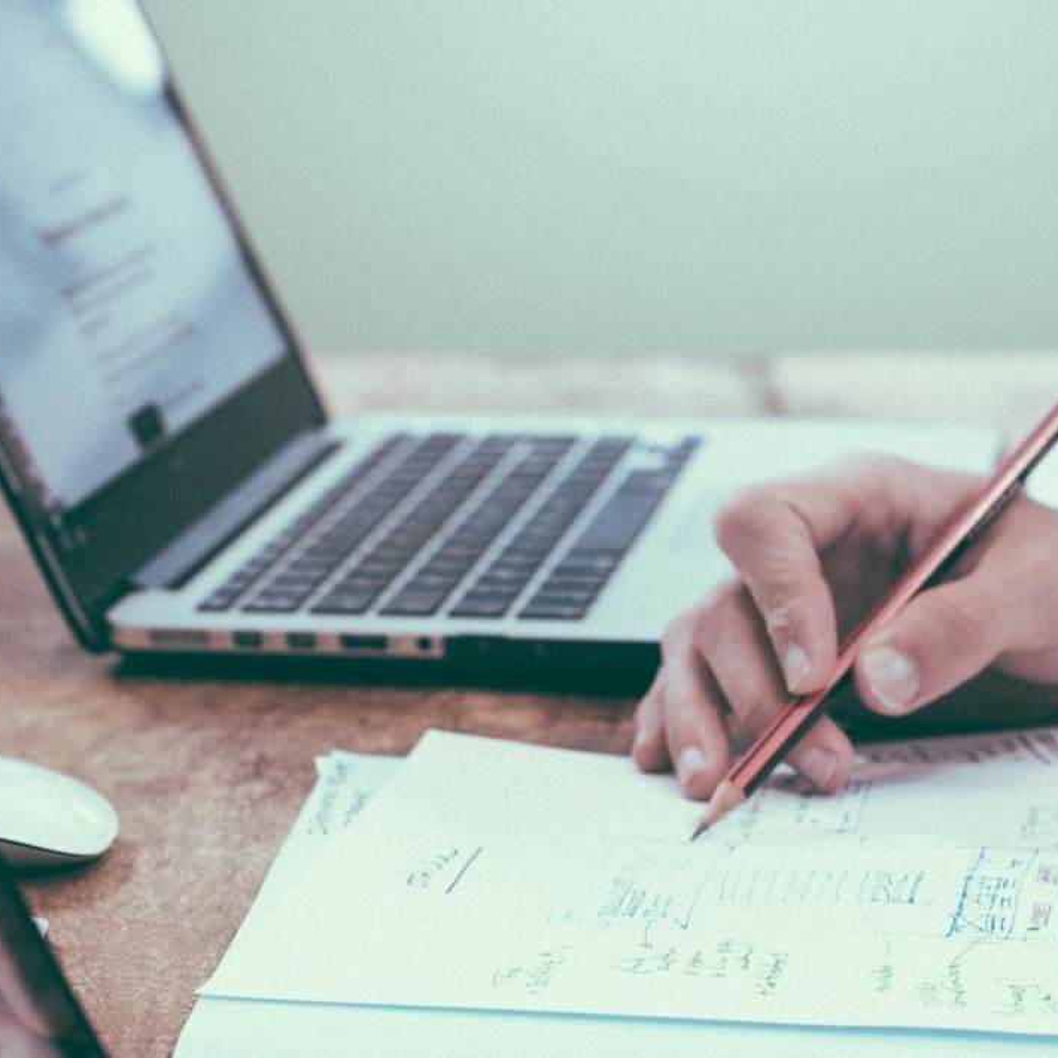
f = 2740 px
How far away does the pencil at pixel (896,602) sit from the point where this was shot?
79 centimeters
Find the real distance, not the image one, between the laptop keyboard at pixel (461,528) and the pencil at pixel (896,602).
23 centimeters
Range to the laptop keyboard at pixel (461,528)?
99 centimeters
